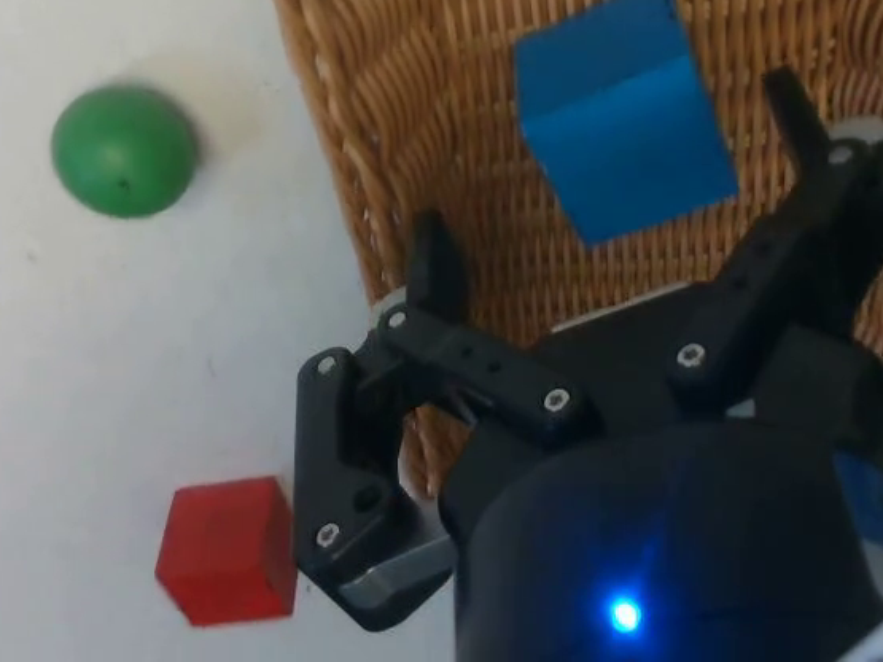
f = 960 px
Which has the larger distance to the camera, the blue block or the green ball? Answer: the green ball
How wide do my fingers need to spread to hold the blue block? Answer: The blue block: about 4.9 cm.
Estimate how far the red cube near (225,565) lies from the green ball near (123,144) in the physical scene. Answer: It comes to 21.4 cm.
